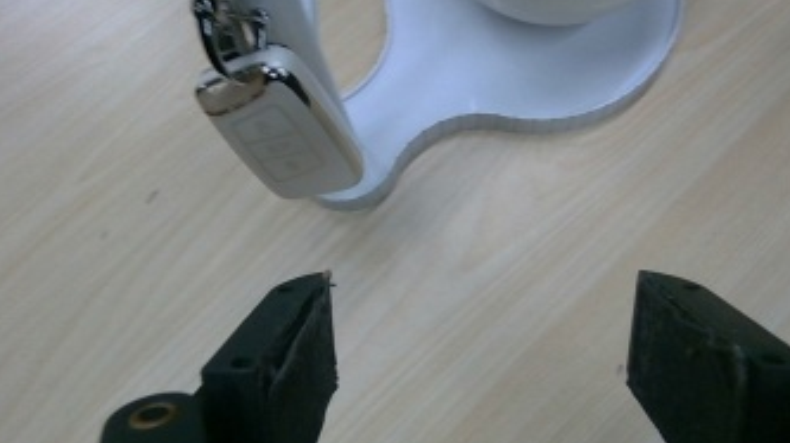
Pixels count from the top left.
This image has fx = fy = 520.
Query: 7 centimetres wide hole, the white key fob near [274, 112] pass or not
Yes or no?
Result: yes
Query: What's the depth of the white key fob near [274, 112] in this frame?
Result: 17.6 centimetres
